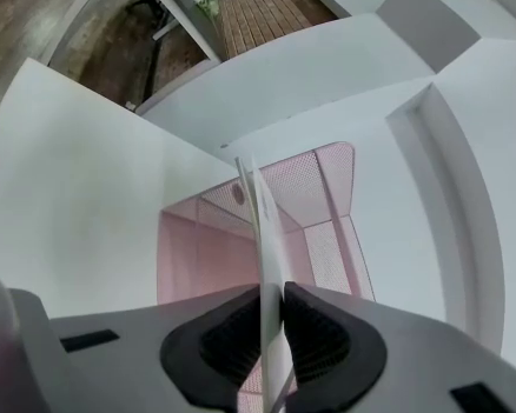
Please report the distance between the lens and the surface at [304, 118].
19.5 in
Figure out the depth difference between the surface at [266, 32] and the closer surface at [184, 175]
17.9 in
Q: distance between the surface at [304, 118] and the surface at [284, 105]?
2.9 in
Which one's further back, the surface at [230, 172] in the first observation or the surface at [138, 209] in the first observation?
The surface at [230, 172] in the first observation
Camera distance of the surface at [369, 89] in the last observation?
15.6 in
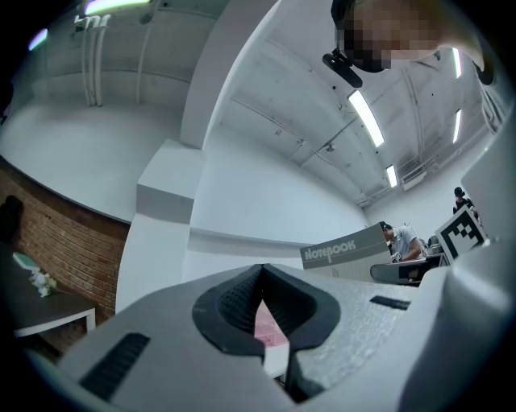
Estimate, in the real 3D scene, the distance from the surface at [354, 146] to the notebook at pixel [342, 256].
123.4 in
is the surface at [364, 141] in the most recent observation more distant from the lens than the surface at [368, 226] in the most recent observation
No
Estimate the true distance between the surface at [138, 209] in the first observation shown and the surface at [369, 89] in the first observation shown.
24.6 in
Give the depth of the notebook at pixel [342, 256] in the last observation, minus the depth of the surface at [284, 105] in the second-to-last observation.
-10.8 in
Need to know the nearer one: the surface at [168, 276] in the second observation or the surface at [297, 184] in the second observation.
The surface at [168, 276] in the second observation
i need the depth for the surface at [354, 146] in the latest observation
85.9 in
